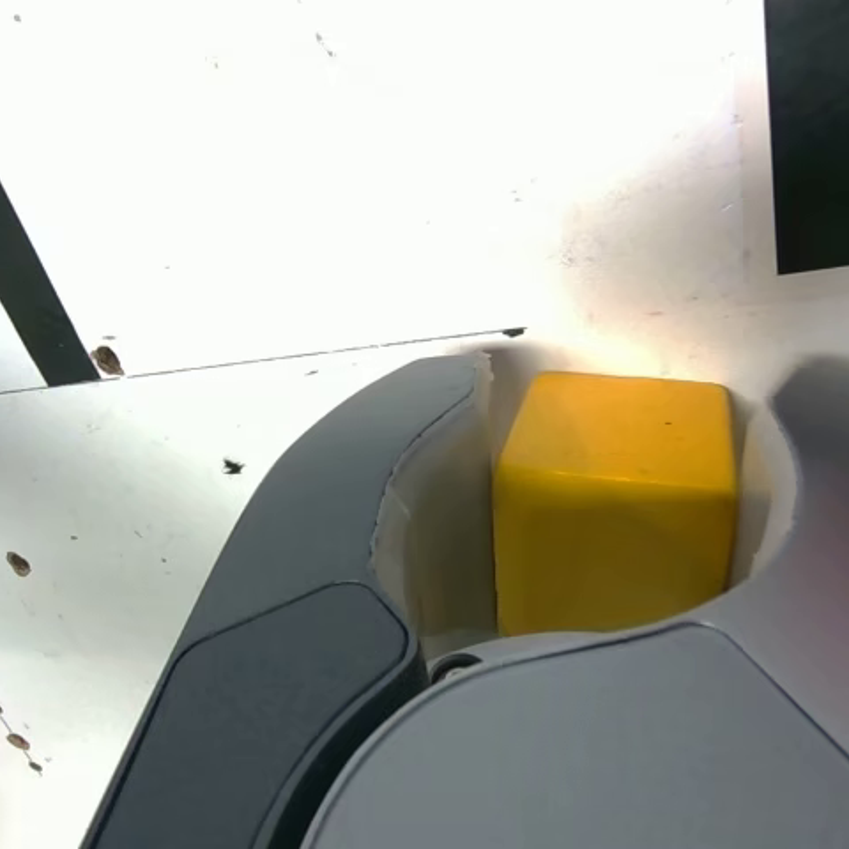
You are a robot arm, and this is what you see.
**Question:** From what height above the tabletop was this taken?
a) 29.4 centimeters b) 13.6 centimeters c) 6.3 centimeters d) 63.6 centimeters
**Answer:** b)

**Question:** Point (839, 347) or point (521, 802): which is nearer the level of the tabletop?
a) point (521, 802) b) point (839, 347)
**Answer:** b)

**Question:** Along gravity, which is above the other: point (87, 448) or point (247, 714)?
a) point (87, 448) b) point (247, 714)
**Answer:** b)

